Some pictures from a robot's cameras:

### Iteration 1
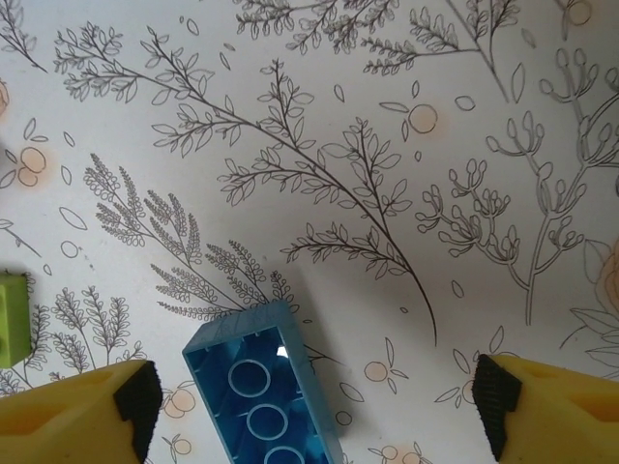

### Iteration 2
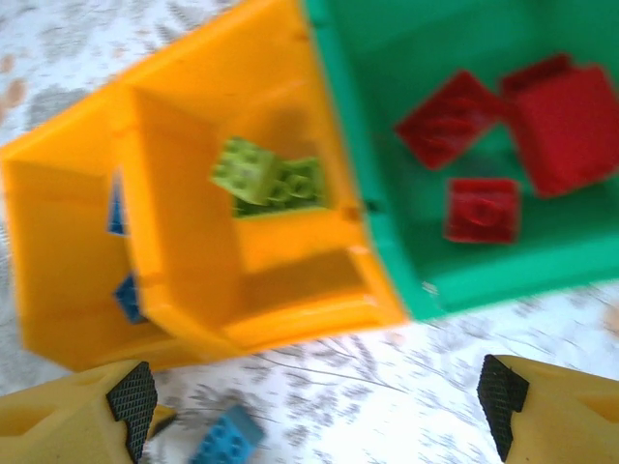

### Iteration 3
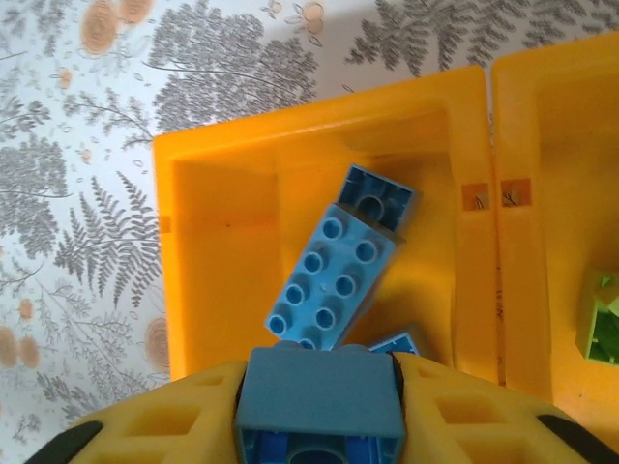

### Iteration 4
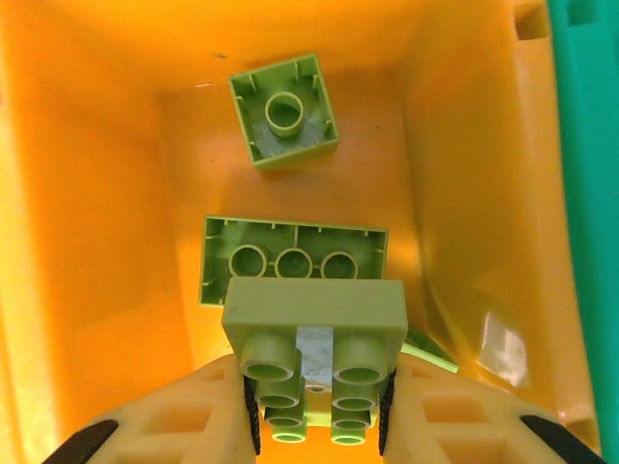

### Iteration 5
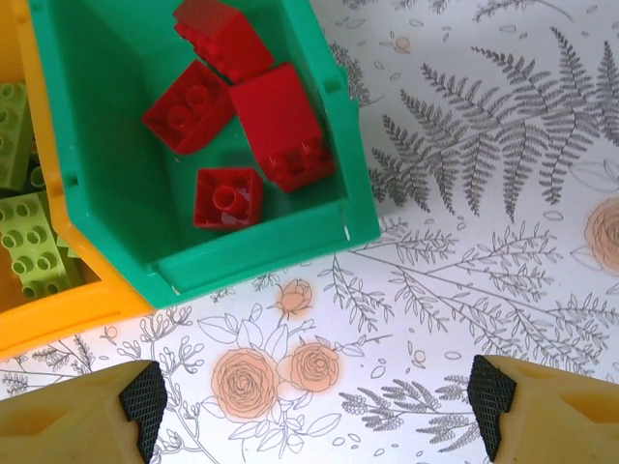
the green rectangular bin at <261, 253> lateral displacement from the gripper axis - 25mm left
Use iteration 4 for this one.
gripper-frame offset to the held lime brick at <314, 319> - 1mm left; 30mm up; 16mm back
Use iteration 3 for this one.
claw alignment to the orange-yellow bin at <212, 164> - 42mm left; 31mm up
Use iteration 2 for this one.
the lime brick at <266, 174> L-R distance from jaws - 27mm left
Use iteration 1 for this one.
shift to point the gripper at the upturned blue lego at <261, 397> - 17mm left; 27mm down
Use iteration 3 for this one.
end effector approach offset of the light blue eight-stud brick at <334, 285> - 57mm
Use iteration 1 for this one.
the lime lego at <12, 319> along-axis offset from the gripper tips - 36mm
